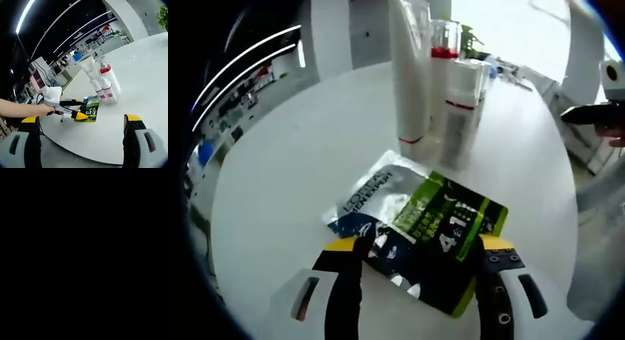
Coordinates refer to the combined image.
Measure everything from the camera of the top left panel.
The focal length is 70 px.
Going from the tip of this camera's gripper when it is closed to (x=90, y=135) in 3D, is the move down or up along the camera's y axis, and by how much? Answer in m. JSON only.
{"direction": "down", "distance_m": 0.118}

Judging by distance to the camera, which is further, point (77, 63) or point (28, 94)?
point (77, 63)

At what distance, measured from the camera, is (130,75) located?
32.0 centimetres

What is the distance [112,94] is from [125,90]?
9.0cm

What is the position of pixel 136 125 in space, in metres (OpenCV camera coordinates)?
(0.065, 0.051, 0.062)

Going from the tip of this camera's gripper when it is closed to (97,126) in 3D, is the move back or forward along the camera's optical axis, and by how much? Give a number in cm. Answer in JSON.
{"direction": "forward", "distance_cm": 9.1}

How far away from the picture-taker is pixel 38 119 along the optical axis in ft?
0.307

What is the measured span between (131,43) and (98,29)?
15.487ft

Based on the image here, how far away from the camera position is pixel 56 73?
3591 mm

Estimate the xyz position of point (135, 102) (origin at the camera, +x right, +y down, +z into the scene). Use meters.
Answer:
(0.174, 0.064, 0.196)

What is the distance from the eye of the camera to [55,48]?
4.455m

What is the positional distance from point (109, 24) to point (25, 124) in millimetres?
5884

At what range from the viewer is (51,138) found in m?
0.268

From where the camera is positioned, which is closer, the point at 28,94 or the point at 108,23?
the point at 28,94

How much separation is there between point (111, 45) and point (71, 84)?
886mm

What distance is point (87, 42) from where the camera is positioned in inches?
182.22

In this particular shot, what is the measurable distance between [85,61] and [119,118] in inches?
9.06

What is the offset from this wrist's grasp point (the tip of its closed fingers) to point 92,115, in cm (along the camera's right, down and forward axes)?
(2.7, 7.2, 14.7)

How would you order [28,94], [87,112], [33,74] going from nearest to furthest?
1. [87,112]
2. [33,74]
3. [28,94]

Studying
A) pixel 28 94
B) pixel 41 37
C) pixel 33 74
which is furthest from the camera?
pixel 41 37

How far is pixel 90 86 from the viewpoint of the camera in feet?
1.612

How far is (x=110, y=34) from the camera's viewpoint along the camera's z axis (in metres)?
3.942

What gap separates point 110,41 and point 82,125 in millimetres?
1223

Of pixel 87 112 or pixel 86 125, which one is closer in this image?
pixel 86 125

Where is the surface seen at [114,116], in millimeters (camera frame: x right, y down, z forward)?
(102, 110, 213)

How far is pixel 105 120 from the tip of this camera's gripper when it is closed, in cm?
13.5

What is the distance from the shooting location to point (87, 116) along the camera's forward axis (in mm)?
279
